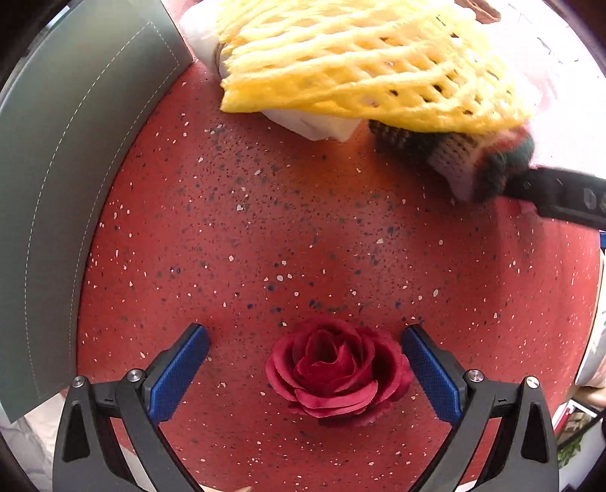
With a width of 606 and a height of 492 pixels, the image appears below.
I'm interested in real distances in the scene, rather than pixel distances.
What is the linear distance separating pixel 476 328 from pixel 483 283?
29 mm

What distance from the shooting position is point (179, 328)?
115 millimetres

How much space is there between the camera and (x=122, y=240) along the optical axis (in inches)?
4.46

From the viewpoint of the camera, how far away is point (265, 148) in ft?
0.367

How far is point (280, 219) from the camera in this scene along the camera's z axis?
0.113 metres

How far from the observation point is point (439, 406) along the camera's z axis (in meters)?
0.063

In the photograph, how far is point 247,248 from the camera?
11.4 centimetres

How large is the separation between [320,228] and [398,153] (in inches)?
2.40

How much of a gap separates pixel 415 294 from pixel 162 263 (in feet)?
0.459

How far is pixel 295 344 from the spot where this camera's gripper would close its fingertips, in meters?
0.038

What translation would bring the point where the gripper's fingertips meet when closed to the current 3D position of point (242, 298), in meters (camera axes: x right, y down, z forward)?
(-0.031, -0.015, -0.016)

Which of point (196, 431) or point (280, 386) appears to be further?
point (196, 431)

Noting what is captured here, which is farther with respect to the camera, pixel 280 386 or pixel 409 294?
pixel 409 294

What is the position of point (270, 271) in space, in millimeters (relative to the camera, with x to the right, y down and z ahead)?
(-17, 6, 114)

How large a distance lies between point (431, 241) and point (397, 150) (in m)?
0.053

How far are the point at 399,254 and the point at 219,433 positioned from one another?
6.28 inches

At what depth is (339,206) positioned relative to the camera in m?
0.113

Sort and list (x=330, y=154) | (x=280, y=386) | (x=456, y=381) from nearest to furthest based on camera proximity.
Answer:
(x=456, y=381) → (x=280, y=386) → (x=330, y=154)

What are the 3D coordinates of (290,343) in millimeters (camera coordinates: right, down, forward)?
(-6, 36, 93)

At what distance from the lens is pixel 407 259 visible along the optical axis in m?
0.114

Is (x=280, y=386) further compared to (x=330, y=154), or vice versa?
(x=330, y=154)

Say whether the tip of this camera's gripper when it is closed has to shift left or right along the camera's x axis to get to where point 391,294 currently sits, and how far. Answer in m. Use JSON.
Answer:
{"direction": "right", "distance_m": 0.045}

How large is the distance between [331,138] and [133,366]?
0.624 ft

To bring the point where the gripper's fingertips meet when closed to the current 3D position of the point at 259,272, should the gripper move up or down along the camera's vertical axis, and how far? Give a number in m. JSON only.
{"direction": "up", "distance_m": 0.028}

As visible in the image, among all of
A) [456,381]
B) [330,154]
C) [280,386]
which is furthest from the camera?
[330,154]

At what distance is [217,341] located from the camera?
11.5cm

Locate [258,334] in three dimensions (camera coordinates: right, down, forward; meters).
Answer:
(-0.024, 0.039, 0.115)
